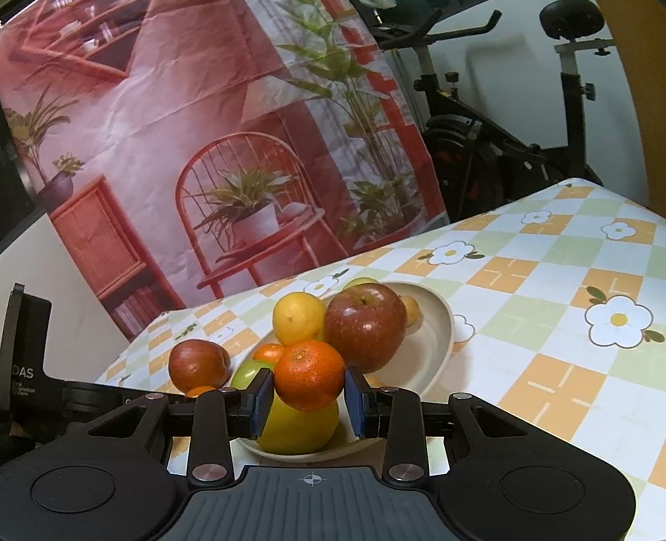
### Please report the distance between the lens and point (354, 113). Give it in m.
Approximately 1.067 m

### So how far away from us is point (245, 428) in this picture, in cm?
Approximately 9.1 cm

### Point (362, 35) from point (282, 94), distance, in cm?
Approximately 43.0 cm

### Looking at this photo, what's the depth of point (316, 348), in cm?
Approximately 14.0 cm

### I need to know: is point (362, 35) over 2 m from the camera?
No

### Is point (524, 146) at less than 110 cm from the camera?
Yes

